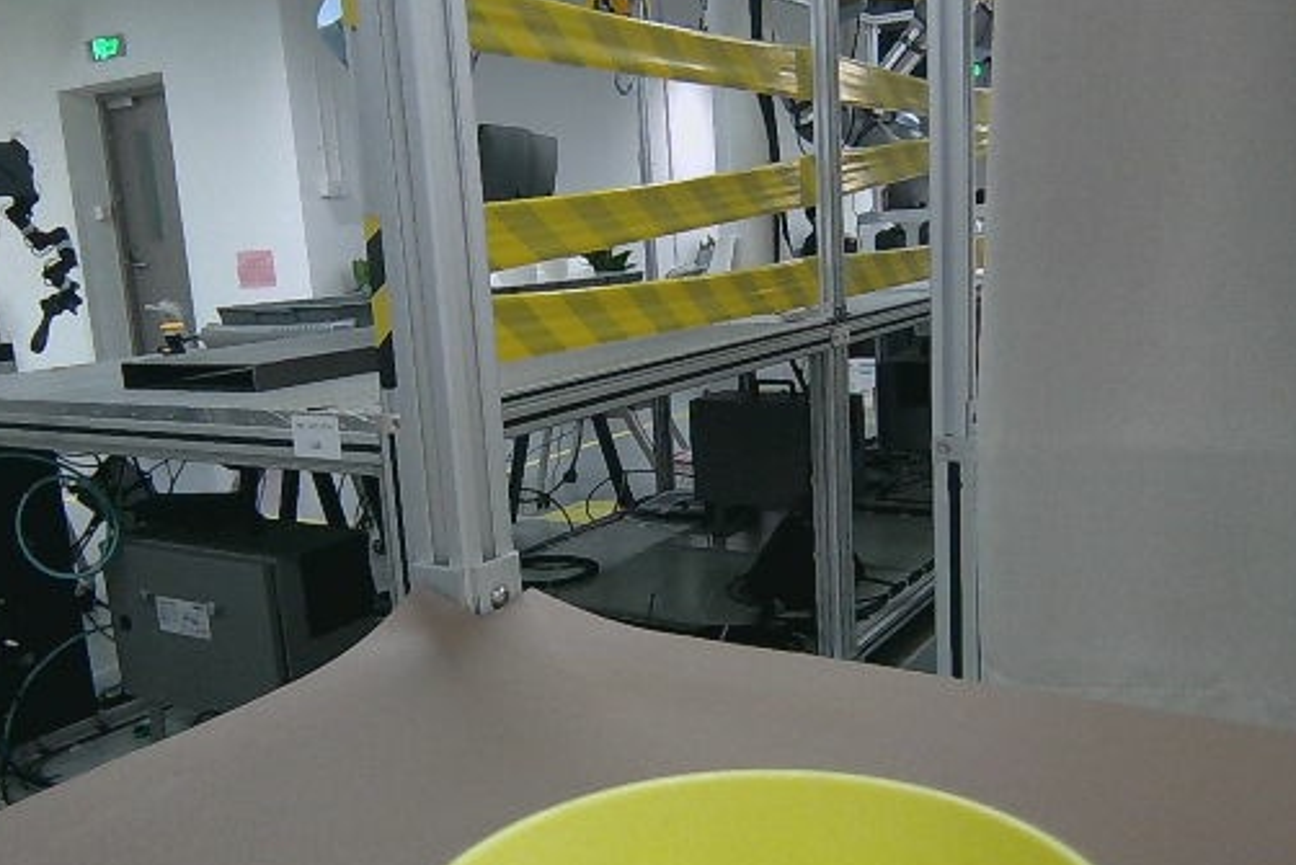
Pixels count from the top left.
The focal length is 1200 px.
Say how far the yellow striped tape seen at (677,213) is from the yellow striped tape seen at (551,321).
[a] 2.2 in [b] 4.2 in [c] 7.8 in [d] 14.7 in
[d] 14.7 in
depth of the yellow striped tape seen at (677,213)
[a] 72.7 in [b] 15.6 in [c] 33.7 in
[a] 72.7 in
